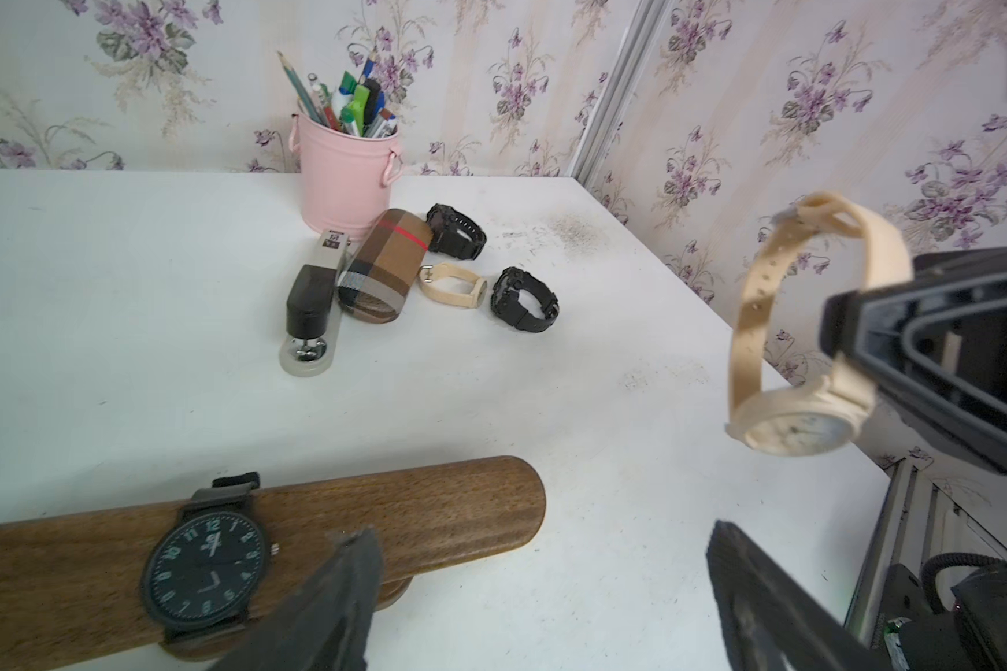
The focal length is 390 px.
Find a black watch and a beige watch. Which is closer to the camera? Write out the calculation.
Black watch: at (456, 234), depth ≈ 46.1 cm
Beige watch: at (803, 420), depth ≈ 11.0 cm
Comparison: 11.0 < 46.1
Answer: beige watch
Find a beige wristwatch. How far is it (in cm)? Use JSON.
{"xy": [433, 273], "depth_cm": 44.3}
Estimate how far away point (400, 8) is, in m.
0.484
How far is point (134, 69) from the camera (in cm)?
37.8
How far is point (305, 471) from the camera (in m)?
0.273
